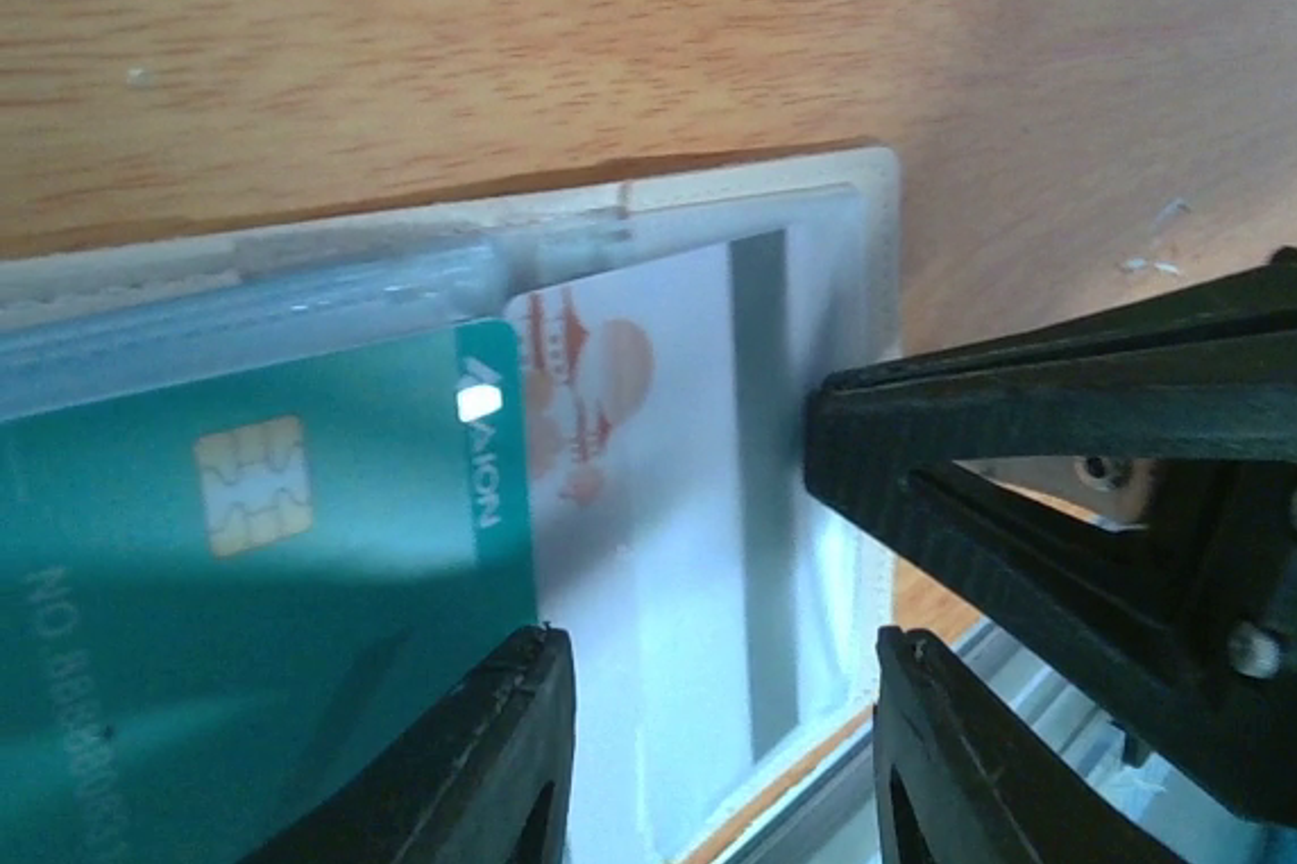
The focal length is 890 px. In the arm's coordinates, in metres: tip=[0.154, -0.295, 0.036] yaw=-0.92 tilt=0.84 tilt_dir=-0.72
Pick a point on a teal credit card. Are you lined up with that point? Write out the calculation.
Teal credit card: at (259, 563)
Where the gripper would land, going straight down: (590, 597)
Error right in the image ≈ -0.036 m
Error up in the image ≈ 0.019 m
Image right, in the arm's axes = (cos(yaw), sin(yaw)) = (cos(-0.92), sin(-0.92)) = (0.606, -0.796)
Image up, in the arm's axes = (-sin(yaw), cos(yaw)) = (0.796, 0.606)
Move = error right × image right + error up × image up = -0.036 × (0.606, -0.796) + 0.019 × (0.796, 0.606) = (-0.007, 0.040) m
New position = tip + move = (0.154, -0.295) + (-0.007, 0.040) = (0.147, -0.255) m
Distance to move = √((-0.007)² + 0.040²) = 0.041 m
Lined up (within 0.02 m)? 0.041 ≥ 0.02, so no
